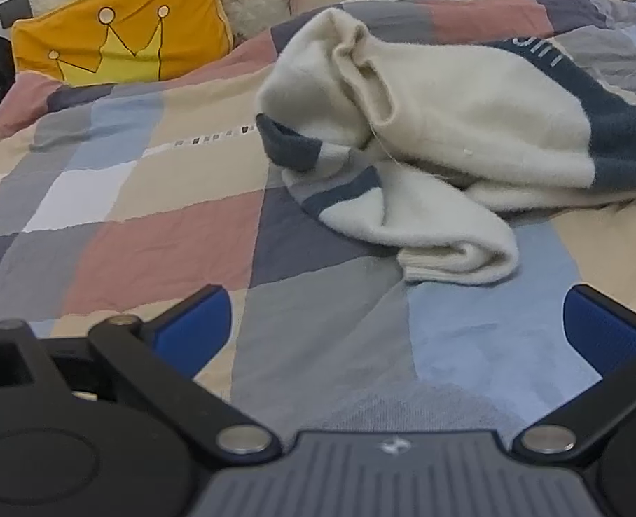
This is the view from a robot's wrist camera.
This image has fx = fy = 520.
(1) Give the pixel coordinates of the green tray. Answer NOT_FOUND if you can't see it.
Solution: NOT_FOUND
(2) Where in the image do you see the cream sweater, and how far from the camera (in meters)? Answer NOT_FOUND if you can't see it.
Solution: (461,146), 0.508 m
